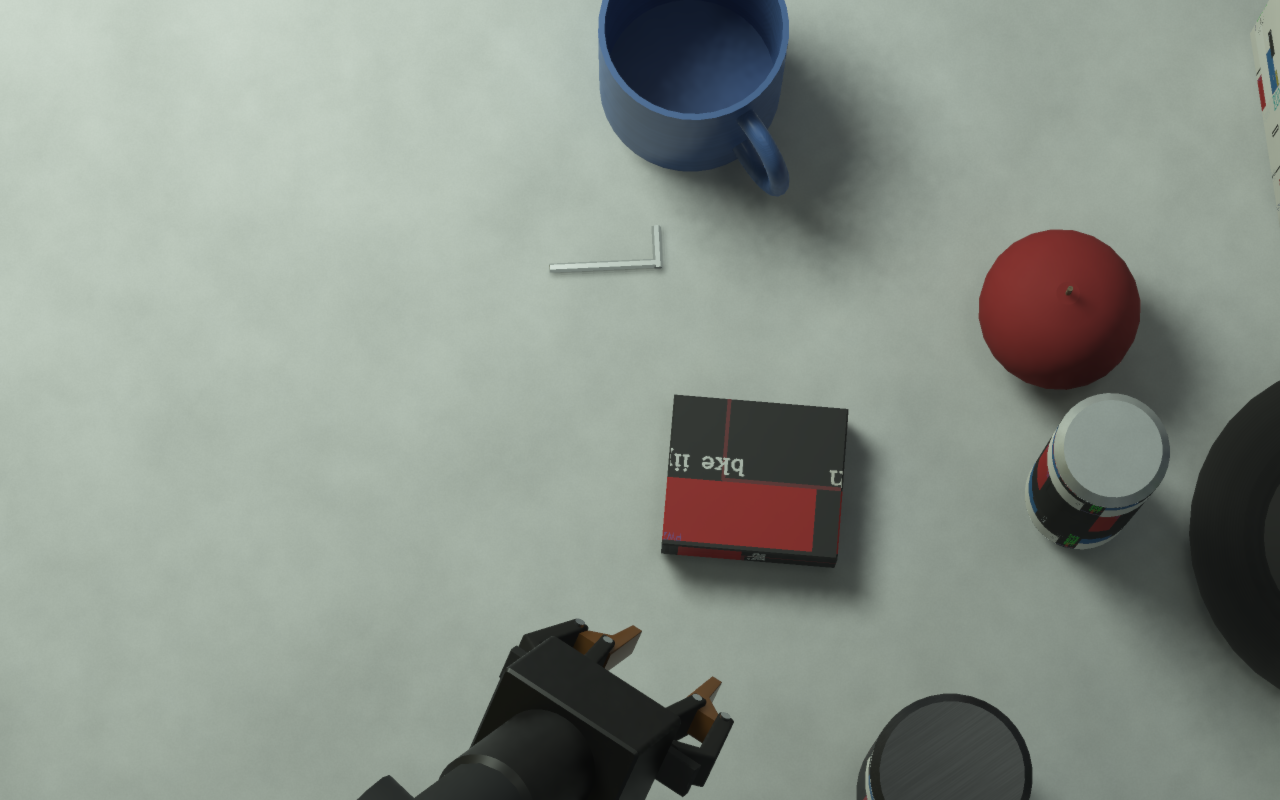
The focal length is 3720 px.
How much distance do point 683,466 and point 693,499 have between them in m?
0.017

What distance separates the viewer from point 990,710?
169.3 cm

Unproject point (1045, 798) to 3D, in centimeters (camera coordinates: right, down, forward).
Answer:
(19.6, 19.2, 179.5)

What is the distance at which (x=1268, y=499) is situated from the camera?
5.966 feet

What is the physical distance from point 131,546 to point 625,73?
0.339 meters

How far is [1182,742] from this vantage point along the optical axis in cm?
180.0

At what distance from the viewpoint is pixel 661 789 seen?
5.888ft

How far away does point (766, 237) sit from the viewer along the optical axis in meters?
1.847

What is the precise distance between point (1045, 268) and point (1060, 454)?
0.119 metres

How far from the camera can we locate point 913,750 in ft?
5.540

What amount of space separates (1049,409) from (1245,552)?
0.387 feet

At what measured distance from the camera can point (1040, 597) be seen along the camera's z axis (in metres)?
1.813

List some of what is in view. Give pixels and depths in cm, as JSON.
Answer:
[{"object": "can", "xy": [1097, 470], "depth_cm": 168.9}, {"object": "mug", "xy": [696, 78], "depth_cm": 185.8}]

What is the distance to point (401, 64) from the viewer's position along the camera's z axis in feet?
6.113

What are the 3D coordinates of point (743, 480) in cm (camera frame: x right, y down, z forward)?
(5.0, 3.9, 179.5)
